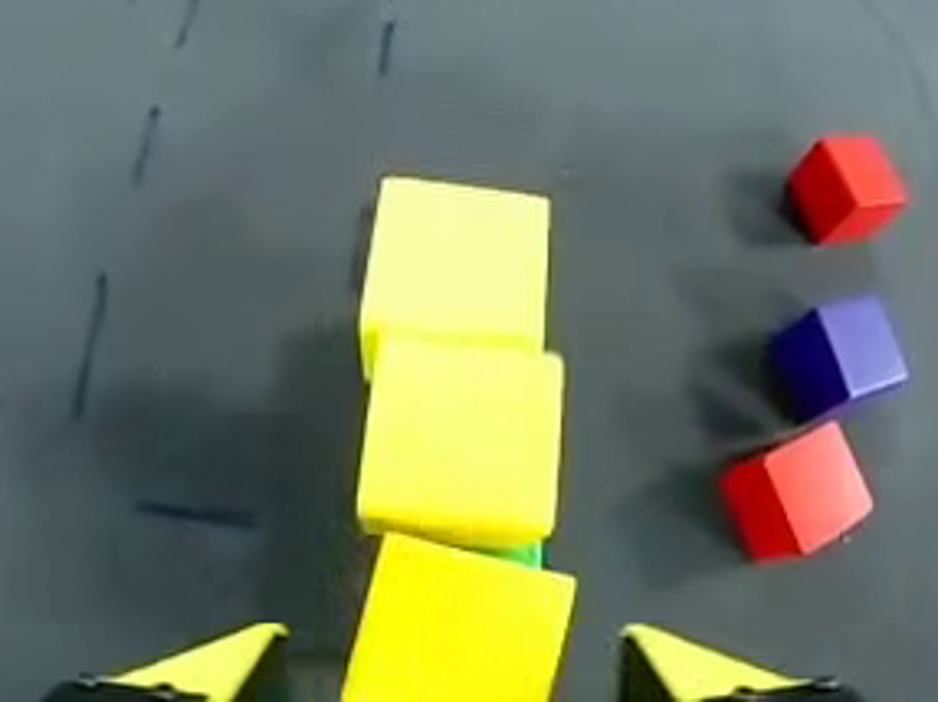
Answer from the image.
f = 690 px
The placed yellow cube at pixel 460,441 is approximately 3 centimeters in width.
